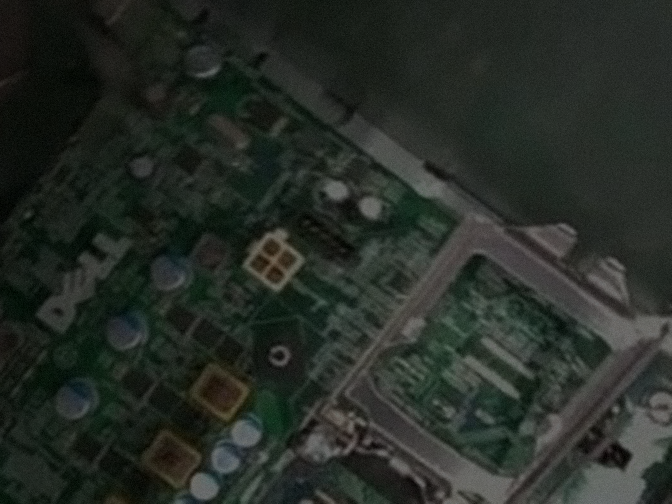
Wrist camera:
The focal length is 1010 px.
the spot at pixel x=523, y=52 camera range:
16 cm.
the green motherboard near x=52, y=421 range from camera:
23 cm.
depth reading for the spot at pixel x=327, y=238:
23 cm.
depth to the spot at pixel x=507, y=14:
15 cm.
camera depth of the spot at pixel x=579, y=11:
14 cm.
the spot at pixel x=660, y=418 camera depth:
24 cm.
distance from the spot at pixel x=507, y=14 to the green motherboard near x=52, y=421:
14 cm.
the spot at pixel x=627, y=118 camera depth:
16 cm.
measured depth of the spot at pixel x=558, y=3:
14 cm.
